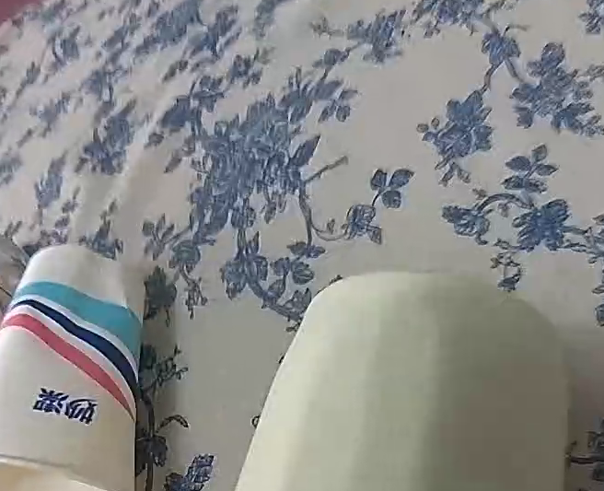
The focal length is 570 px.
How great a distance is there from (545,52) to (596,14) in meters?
0.043

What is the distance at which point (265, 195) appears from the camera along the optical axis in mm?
242

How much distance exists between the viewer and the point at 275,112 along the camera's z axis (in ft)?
0.888

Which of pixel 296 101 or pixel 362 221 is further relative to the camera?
pixel 296 101

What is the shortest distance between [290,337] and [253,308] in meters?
0.021

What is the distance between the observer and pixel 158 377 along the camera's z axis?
214 millimetres

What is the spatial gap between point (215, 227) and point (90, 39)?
0.278 metres

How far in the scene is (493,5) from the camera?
26.5 cm

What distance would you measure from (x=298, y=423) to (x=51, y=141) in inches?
12.43

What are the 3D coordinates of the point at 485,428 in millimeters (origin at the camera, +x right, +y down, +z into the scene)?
(35, 34, 99)

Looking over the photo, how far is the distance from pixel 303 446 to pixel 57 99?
365 mm

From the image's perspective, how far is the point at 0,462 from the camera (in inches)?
5.66

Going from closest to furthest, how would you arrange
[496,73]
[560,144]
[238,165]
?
[560,144]
[496,73]
[238,165]

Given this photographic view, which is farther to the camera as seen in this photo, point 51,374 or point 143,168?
point 143,168

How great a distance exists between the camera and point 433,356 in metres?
0.108

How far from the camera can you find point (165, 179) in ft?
0.906

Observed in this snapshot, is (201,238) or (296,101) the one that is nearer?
(201,238)

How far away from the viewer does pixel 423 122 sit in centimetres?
23.3

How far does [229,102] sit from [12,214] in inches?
6.15

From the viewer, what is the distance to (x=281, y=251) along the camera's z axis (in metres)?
0.223

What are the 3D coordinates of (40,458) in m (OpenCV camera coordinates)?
(-0.080, 0.057, 0.147)

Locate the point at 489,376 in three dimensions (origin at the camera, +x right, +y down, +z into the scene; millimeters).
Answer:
(37, 25, 106)

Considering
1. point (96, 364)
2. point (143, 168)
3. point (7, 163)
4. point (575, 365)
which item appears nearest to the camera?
point (575, 365)
